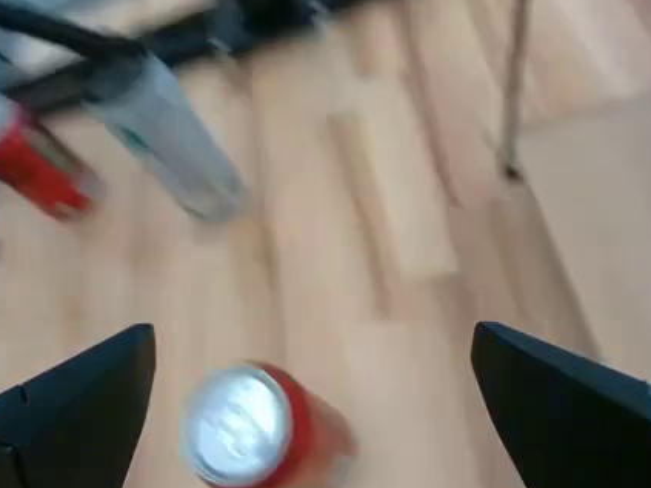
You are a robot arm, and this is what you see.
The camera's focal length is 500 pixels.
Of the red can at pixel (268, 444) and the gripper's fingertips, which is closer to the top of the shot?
The gripper's fingertips
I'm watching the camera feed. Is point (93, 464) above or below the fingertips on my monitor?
Below
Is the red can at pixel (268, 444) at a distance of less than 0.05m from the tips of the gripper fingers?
Nope
